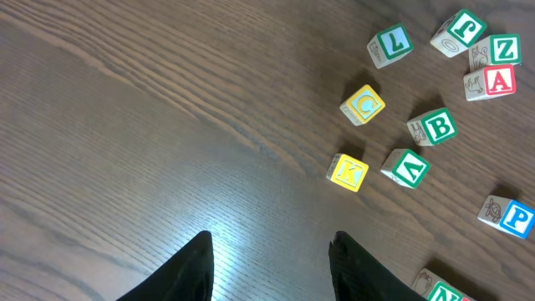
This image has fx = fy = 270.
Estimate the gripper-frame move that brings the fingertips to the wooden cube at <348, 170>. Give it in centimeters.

8.0 centimeters right, 6.6 centimeters down, 16.7 centimeters forward

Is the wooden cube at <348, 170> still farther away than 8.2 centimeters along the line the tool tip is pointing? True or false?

true

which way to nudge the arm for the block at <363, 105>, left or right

right

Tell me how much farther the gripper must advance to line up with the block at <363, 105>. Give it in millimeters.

195 millimeters

